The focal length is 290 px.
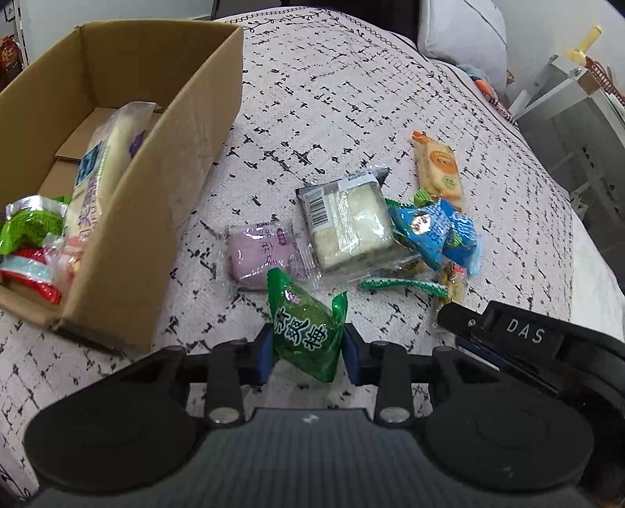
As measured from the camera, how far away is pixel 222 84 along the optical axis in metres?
0.141

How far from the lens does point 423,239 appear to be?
166 millimetres

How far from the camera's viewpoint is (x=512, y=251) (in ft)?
0.812

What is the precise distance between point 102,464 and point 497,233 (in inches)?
12.83

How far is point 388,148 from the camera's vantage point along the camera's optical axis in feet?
0.874

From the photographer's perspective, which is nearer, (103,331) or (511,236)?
(103,331)

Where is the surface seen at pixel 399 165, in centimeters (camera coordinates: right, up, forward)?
(8.8, 9.2, 26.4)

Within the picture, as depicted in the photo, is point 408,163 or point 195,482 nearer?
point 195,482

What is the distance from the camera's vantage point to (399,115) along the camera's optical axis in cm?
29.2

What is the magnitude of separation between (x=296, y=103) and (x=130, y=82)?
6.24 inches

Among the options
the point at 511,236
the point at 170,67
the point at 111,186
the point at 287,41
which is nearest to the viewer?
the point at 111,186

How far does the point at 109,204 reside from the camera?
0.244 feet

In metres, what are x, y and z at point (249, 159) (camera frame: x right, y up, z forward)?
(-0.047, 0.078, 0.214)

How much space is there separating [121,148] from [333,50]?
12.38 inches

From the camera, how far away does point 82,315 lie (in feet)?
0.214

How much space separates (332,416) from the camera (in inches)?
2.37

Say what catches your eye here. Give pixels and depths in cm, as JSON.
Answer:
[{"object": "bedspread", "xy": [332, 117], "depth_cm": 25.9}]

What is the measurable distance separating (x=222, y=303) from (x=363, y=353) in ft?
0.312
